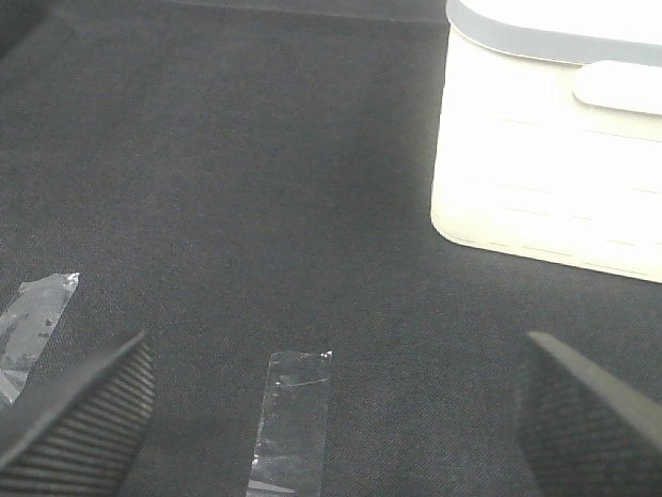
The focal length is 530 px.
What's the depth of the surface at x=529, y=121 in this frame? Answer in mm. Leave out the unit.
330
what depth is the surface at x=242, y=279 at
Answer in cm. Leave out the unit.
43.2
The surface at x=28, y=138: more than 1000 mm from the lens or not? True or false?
false
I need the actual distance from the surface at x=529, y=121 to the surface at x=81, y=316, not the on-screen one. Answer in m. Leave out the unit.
0.346
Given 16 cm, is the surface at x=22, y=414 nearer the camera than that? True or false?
true
